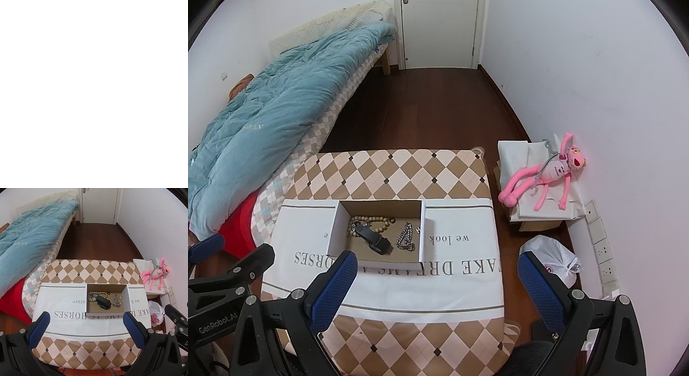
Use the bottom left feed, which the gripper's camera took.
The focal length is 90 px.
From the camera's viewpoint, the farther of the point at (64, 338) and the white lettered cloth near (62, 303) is the white lettered cloth near (62, 303).
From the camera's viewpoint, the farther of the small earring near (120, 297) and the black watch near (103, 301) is the small earring.
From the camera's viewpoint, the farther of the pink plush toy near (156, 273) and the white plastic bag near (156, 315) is the pink plush toy.
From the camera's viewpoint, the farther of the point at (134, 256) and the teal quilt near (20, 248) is the point at (134, 256).
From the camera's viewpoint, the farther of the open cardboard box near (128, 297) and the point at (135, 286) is the point at (135, 286).
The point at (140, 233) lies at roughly 1.111 meters from the camera.
